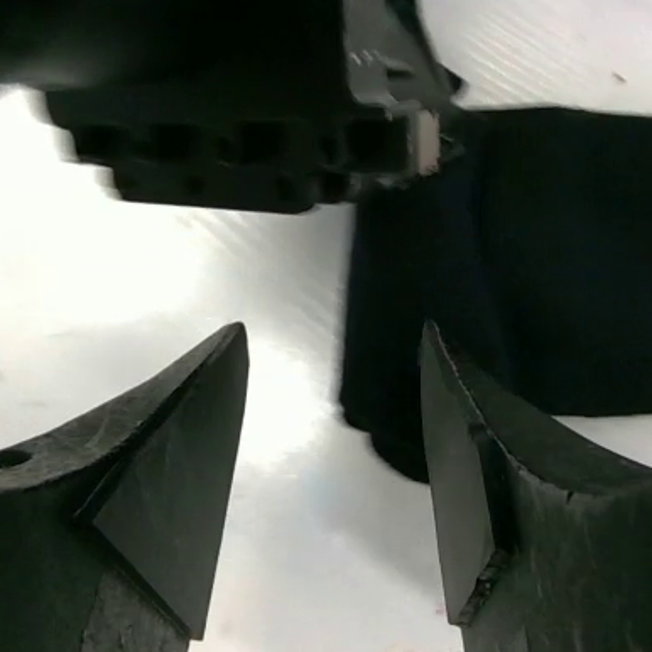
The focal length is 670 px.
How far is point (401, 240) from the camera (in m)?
0.192
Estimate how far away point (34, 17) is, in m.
0.071
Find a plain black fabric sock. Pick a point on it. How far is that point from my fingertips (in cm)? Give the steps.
Where the fingertips would meet: pixel (331, 344), depth ~ 14.9 cm
Plain black fabric sock: pixel (617, 264), depth ~ 18.5 cm
Forward = object depth - fingertip depth = 18.5 - 14.9 = 3.6 cm
Right of the fingertips ~ 7.9 cm
Down from the fingertips ~ -1.8 cm
Total distance = sqrt(forward**2 + right**2 + down**2) = sqrt(3.6**2 + 7.9**2 + (-1.8)**2) = 8.9 cm
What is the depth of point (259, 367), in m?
0.206
